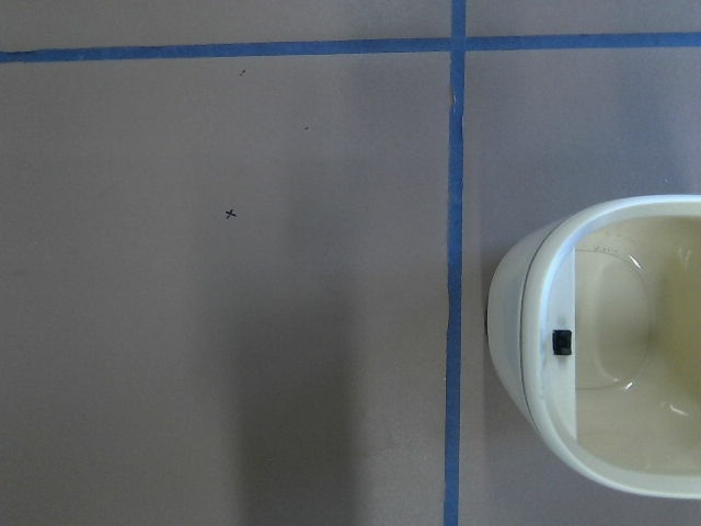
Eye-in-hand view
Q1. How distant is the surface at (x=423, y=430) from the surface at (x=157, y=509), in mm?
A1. approx. 210 millimetres

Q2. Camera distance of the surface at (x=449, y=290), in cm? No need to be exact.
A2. approx. 37 centimetres

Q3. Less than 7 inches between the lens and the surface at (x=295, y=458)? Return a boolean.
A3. false

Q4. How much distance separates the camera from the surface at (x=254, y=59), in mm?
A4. approx. 384 millimetres

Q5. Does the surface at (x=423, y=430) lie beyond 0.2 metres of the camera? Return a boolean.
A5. true

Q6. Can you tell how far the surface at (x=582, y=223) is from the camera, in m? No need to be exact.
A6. approx. 0.23 metres

